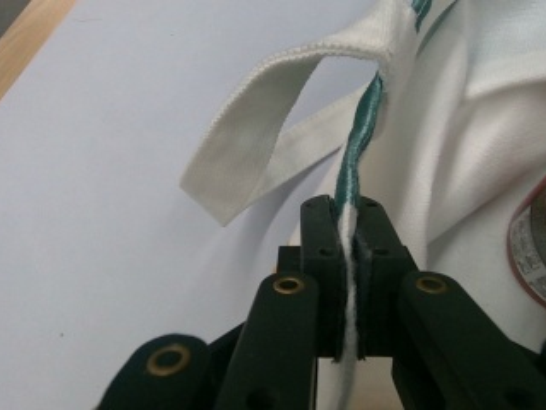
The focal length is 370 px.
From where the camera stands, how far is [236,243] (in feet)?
0.671

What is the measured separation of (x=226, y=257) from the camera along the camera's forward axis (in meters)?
0.204

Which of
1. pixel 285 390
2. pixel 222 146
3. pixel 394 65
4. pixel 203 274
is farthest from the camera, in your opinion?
pixel 203 274

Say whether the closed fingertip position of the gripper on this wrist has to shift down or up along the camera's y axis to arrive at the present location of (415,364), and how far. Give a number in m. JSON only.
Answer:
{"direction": "down", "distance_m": 0.022}

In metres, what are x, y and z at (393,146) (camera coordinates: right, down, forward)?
(0.050, -0.024, 0.149)

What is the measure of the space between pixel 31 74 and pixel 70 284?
18.4cm

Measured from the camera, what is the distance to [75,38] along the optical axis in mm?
305

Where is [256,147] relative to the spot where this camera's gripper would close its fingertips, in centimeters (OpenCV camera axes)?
(-2.5, -3.2, 4.4)

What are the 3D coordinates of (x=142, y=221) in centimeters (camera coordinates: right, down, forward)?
(-7.8, 1.0, 22.8)

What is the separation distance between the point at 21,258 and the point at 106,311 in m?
0.078

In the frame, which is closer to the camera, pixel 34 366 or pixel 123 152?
pixel 34 366

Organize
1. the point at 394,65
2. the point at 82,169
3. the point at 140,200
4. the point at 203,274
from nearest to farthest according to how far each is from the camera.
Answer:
the point at 394,65 < the point at 203,274 < the point at 140,200 < the point at 82,169

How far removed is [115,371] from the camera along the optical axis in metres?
0.202

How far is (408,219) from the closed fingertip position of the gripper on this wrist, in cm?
3.8

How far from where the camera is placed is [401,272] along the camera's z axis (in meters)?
0.077

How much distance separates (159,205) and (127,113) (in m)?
0.078

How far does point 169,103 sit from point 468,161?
0.190 meters

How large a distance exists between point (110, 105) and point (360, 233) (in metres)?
0.238

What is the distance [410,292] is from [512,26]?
0.423 ft

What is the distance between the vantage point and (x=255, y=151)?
159 mm

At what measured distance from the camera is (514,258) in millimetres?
152

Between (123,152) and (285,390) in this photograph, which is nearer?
(285,390)

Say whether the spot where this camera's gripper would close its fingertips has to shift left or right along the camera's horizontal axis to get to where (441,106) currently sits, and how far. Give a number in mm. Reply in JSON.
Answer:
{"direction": "right", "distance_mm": 46}

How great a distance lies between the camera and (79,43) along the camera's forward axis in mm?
302

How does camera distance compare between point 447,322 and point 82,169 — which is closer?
point 447,322

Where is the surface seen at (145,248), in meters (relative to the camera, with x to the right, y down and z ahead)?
(-0.073, 0.025, 0.221)

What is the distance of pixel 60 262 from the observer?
0.236 metres
